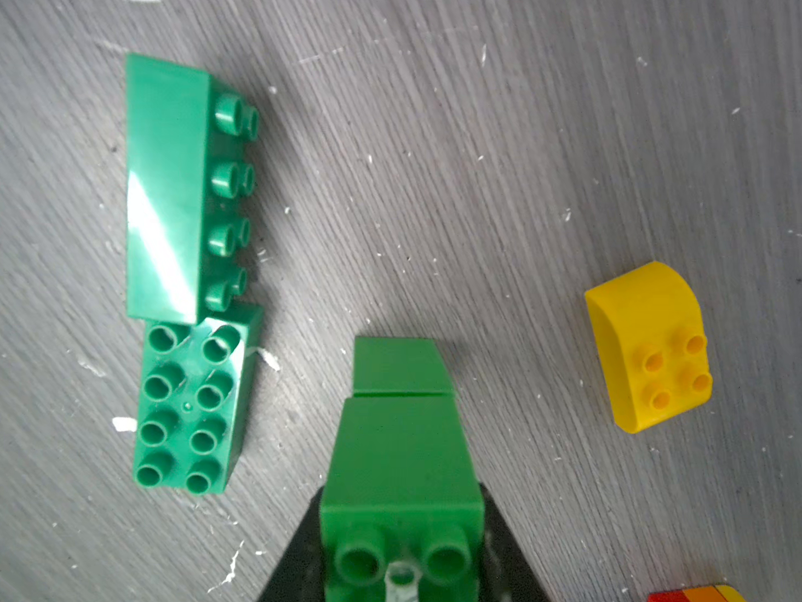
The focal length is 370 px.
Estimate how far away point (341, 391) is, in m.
0.148
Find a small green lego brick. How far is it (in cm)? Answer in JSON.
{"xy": [192, 123], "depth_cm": 9.1}
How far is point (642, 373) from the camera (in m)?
0.136
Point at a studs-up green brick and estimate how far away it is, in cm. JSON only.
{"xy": [378, 534], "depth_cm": 7.3}
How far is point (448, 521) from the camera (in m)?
0.075
